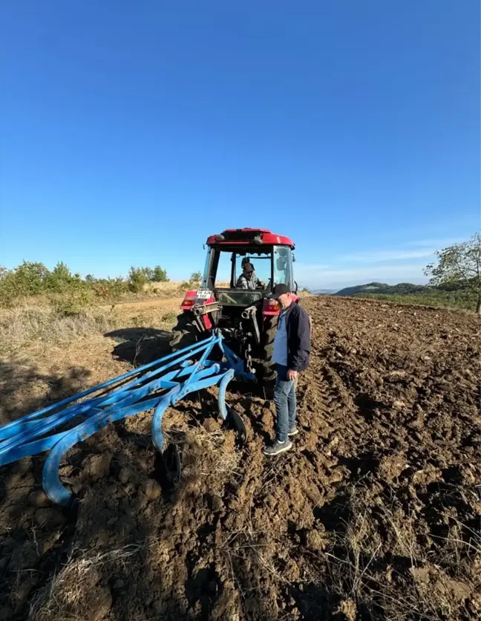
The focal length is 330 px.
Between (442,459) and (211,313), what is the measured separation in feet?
10.0

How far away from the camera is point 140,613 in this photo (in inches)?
67.7

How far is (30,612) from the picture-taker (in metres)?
1.66

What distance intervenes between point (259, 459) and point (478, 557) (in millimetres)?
1589

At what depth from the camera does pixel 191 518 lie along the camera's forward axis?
7.56 ft

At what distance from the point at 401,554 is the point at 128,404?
2.13 metres

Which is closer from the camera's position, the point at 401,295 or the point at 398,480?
the point at 398,480

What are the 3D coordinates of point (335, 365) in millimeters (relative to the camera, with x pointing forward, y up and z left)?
(5473, -903, -1567)

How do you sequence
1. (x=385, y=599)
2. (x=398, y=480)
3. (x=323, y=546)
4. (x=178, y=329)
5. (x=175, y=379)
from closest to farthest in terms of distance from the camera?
(x=385, y=599) → (x=323, y=546) → (x=398, y=480) → (x=175, y=379) → (x=178, y=329)

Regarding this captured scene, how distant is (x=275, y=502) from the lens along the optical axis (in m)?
2.43

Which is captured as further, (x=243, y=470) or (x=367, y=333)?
(x=367, y=333)

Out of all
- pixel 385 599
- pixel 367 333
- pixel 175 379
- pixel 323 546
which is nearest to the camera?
pixel 385 599

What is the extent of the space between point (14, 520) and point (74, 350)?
3.93 m

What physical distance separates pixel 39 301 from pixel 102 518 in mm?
11748

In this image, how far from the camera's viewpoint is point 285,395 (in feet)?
10.2

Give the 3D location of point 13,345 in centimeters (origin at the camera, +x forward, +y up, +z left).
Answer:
(590, -63, 405)

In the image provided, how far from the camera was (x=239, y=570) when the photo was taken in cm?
193

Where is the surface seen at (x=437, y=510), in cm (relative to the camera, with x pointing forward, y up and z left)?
(230, -139, -137)

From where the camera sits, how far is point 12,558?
200 cm

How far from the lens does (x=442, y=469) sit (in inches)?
109

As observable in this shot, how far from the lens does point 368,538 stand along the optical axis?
214 cm

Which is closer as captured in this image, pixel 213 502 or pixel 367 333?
pixel 213 502

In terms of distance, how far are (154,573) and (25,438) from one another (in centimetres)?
112
